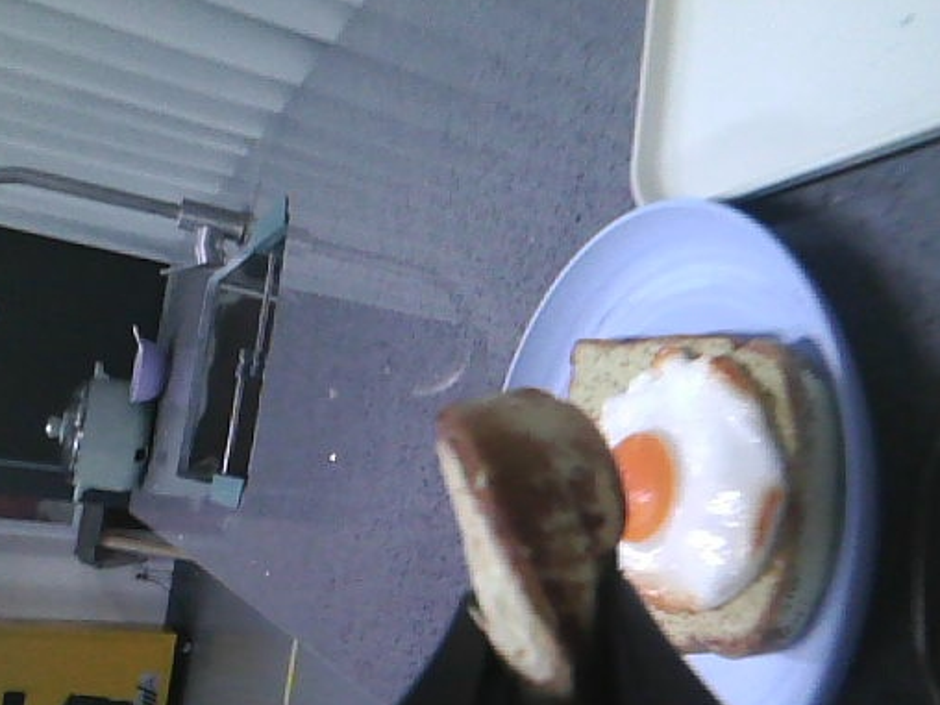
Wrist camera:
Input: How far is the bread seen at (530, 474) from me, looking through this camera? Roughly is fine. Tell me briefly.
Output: Roughly 4 inches from the viewpoint.
